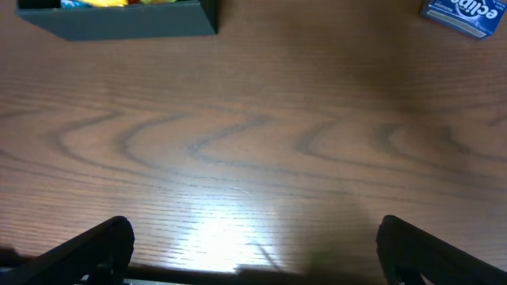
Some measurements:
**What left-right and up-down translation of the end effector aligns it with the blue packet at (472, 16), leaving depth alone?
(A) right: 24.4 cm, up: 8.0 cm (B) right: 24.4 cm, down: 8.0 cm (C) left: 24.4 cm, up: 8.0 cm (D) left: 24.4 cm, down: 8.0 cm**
(A)

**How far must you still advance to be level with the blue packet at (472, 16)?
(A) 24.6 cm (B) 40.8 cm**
(A)

